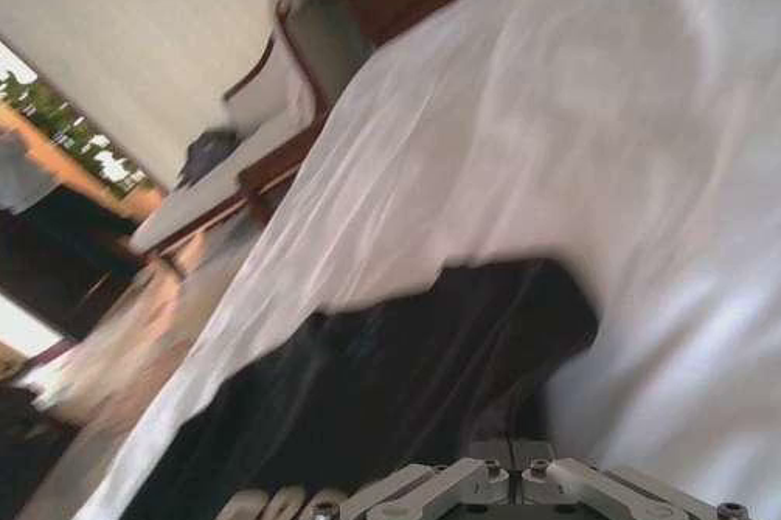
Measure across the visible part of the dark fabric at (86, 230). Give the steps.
Physical size ≈ 38.6 cm
Opposite edges: (75, 252), (99, 205)
Apparent size = √((99 − 75)² + (252 − 205)²) = 53 px
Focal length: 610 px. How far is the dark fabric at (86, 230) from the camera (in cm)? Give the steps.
Distance = focal length × physical size / apparent size = 610 × 38.6 / 53 = 444.3 cm
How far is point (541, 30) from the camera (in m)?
0.84
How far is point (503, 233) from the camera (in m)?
0.53
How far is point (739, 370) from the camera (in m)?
0.32
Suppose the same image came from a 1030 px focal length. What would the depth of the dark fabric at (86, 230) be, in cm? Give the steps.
Distance = focal length × physical size / apparent size = 1030 × 38.6 / 53 = 750.2 cm
